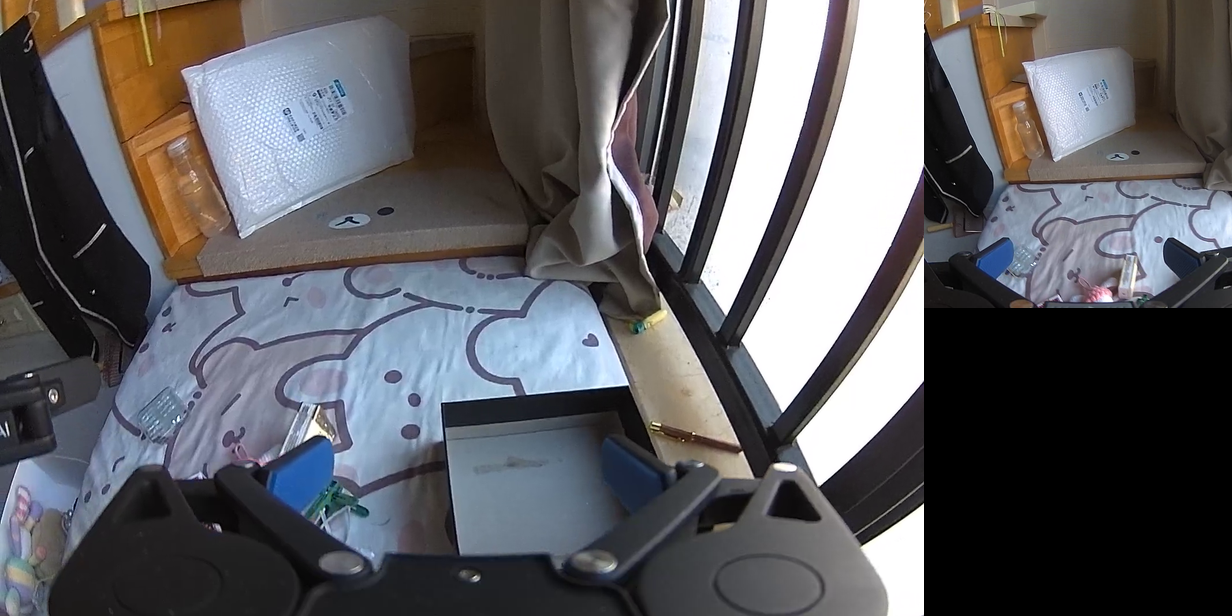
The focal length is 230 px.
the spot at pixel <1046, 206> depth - 597 mm
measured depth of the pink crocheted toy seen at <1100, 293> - 328 mm
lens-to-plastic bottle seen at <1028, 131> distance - 664 mm
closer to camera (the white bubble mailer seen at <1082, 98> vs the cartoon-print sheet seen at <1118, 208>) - the cartoon-print sheet
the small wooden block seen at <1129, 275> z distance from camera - 367 mm
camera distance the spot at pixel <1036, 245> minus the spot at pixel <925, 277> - 427 mm
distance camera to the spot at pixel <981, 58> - 523 mm
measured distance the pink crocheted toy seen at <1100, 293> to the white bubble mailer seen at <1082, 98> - 520 mm
